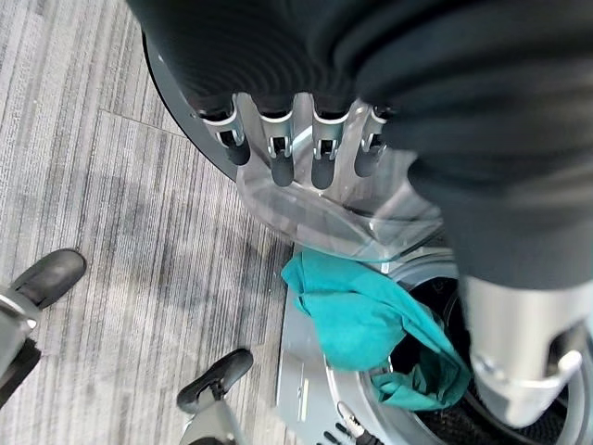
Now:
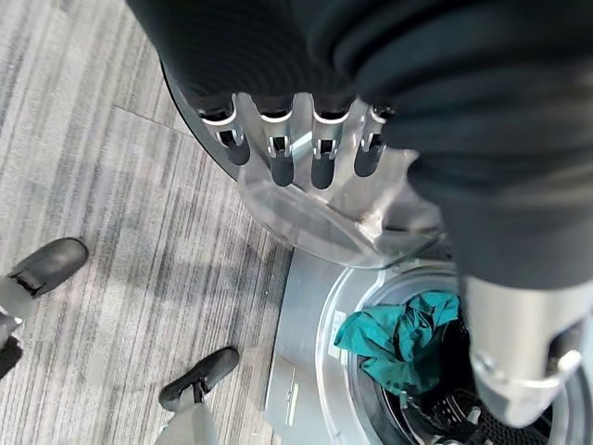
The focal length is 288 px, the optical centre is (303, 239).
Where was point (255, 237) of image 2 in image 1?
[254, 235]
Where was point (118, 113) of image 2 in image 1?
[104, 117]
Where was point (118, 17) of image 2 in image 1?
[96, 17]
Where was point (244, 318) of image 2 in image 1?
[248, 317]
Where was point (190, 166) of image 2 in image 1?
[182, 167]
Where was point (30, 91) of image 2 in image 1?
[11, 100]
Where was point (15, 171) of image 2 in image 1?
[3, 184]
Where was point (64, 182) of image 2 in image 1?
[55, 192]
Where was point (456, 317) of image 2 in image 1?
hidden
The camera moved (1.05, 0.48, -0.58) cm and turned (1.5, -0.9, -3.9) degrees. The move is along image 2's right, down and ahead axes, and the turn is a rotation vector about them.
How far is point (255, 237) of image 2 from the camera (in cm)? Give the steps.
Match in image 1: (254, 235)
Lens distortion: small
With the camera's turn undone = (254, 235) rotated by (-1.5, 0.9, 3.9) degrees = (259, 239)
Shift in x = 259 - 255 = 4 px, too small to triangulate
Estimated depth: about 68.3 cm
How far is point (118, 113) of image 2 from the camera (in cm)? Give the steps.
Match in image 1: (104, 117)
Lens distortion: small
With the camera's turn undone = (104, 117) rotated by (-1.5, 0.9, 3.9) degrees = (121, 114)
Shift in x = 121 - 118 = 3 px, too small to triangulate
Estimated depth: about 53.4 cm
